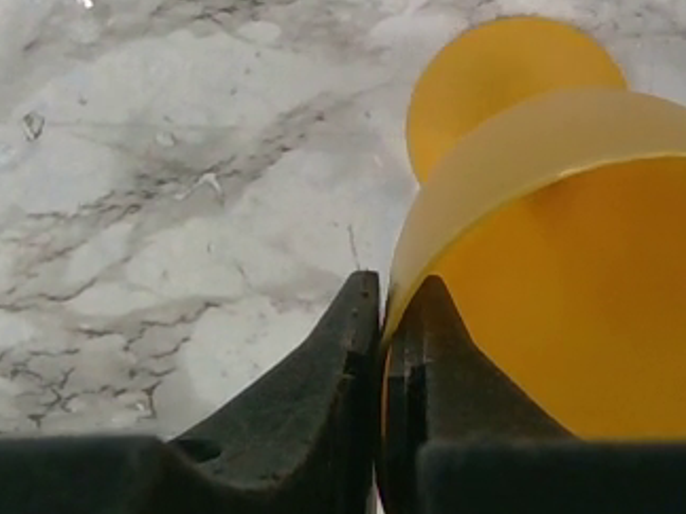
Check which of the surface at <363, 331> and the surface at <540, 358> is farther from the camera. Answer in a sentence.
The surface at <540, 358> is the more distant one.
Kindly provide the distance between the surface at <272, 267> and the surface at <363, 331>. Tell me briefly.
Approximately 17.6 centimeters.
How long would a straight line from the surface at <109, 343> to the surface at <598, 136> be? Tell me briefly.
Roughly 21.8 centimeters in a straight line.
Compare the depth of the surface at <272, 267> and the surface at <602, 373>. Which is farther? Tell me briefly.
The surface at <272, 267>, by depth.
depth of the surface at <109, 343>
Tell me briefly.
Around 29.9 centimeters.
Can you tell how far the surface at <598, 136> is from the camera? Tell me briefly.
About 12.3 centimeters from the camera.
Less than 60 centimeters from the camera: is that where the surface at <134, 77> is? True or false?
True.
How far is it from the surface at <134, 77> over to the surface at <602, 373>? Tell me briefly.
Close to 17.1 centimeters.
